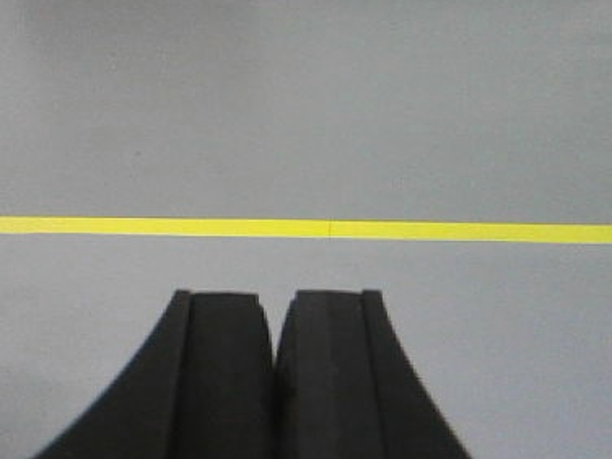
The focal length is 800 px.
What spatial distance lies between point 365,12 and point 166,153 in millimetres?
908

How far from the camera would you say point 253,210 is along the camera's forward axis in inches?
64.75

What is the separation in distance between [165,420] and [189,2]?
101.25 inches

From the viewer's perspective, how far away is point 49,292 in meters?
1.476

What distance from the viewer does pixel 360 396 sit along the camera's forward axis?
105mm

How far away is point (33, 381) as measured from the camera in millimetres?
1315

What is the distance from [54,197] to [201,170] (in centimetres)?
31.8

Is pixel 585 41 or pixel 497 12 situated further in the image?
pixel 497 12

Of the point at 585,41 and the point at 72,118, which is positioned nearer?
the point at 72,118

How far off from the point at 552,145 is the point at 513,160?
11.1 cm

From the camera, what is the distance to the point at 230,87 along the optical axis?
81.45 inches

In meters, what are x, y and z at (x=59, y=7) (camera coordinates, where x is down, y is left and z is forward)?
(-0.723, 0.805, 2.544)

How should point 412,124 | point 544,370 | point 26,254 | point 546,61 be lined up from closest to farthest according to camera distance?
point 544,370
point 26,254
point 412,124
point 546,61

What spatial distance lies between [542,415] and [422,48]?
1239mm

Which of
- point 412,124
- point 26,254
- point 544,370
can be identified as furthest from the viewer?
point 412,124

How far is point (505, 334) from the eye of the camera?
1349 millimetres

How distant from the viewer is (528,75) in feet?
6.718

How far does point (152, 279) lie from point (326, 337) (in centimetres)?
141.1

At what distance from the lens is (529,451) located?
1.177 meters

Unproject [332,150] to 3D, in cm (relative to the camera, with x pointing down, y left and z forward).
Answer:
(-17.7, -6.0, 180.5)

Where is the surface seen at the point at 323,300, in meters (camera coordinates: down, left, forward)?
(0.012, -0.003, 0.140)

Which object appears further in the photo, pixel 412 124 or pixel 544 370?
pixel 412 124

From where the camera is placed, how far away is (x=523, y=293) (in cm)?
142.4
